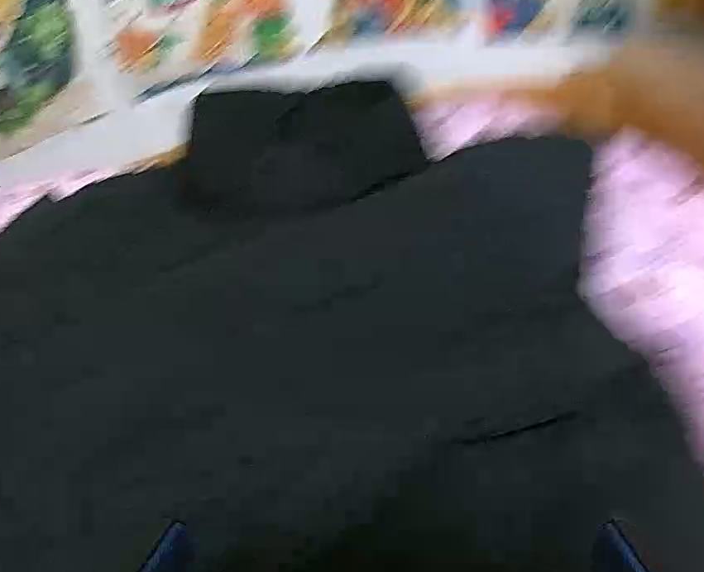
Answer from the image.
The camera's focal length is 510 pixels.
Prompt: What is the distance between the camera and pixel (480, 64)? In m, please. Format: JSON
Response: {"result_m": 0.685}

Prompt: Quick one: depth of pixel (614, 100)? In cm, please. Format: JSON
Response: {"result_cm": 66.9}

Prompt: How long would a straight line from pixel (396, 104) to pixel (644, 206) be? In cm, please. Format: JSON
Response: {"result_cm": 22.6}

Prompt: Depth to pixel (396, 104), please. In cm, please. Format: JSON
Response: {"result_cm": 43.3}

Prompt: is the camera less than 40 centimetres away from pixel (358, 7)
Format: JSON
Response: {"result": false}

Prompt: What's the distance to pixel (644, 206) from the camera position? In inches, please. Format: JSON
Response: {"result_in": 12.1}

